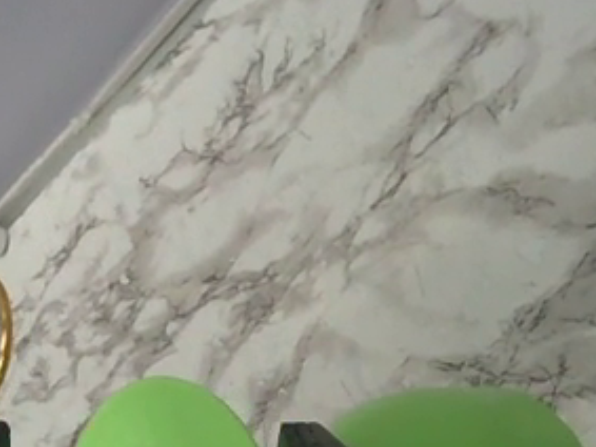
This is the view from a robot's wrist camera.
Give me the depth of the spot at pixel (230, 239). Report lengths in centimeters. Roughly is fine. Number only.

61

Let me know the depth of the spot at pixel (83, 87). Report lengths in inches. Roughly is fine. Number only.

30

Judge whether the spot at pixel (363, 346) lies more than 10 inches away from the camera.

yes

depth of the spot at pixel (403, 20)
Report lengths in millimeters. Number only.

555

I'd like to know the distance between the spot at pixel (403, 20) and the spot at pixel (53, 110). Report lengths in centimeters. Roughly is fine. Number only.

36

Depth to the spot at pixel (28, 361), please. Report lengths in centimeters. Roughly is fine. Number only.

74

